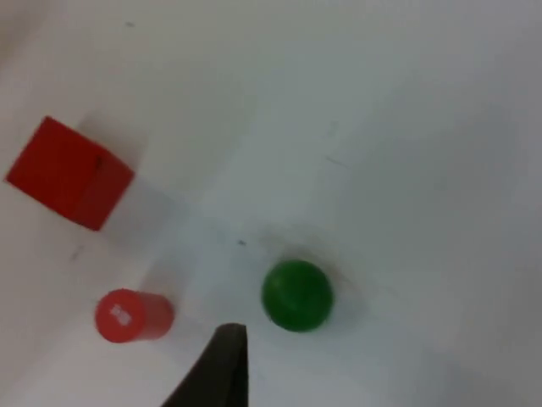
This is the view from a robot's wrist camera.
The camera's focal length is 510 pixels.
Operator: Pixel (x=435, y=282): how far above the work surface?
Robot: ~0.0 centimetres.
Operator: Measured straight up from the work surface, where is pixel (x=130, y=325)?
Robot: ~6.0 centimetres.
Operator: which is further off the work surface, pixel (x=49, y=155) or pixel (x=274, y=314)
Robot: Pixel (x=49, y=155).
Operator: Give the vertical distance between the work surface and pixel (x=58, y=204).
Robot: ~4.9 centimetres.
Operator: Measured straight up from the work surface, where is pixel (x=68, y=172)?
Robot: ~5.0 centimetres.
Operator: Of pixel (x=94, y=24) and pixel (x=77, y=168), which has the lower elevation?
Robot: Pixel (x=94, y=24).
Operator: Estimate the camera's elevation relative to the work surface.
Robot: ~34.3 centimetres.
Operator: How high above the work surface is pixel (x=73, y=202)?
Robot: ~4.9 centimetres.
